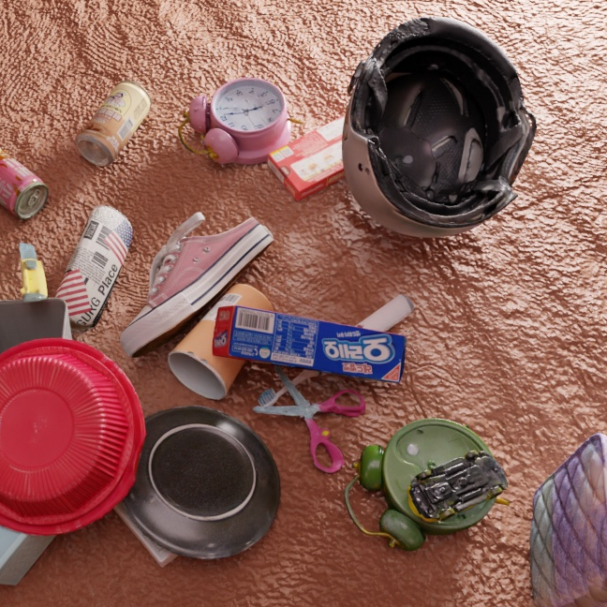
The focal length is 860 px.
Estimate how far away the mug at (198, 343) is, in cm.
98.4
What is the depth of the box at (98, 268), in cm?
103.8
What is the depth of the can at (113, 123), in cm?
117.1
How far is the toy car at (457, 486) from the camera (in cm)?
84.1
